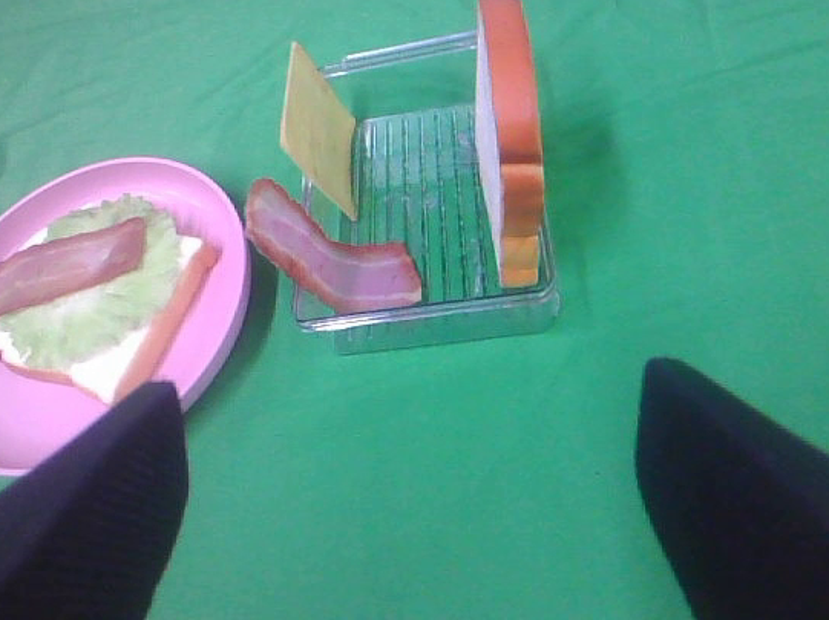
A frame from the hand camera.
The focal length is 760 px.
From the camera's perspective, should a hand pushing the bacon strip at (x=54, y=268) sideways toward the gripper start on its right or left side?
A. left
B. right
A
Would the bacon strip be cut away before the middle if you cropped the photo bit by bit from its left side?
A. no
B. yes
B
